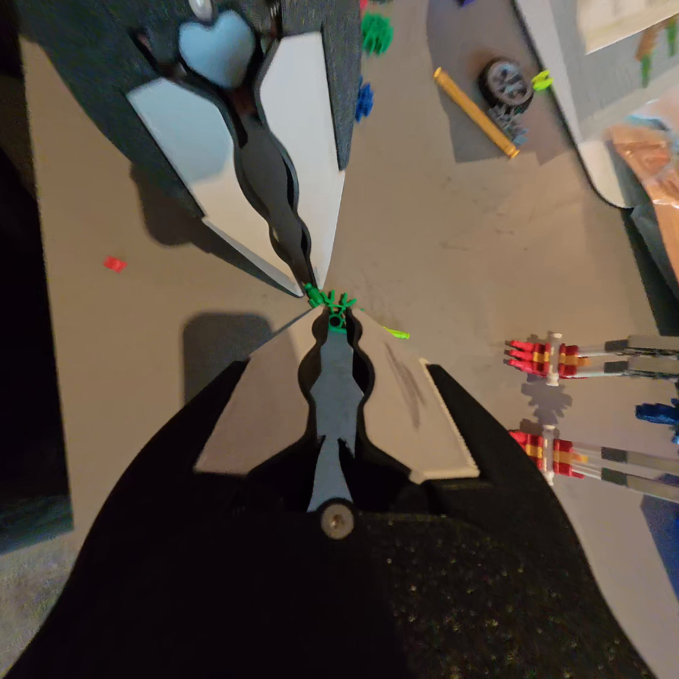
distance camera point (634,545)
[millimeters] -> About 182 mm.
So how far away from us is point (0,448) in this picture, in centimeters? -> About 17.8 cm.
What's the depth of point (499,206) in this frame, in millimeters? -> About 209 mm.
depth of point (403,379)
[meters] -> About 0.089 m.
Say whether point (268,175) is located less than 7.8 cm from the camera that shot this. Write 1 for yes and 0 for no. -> 0
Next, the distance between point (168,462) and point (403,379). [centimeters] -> About 6.6 cm.
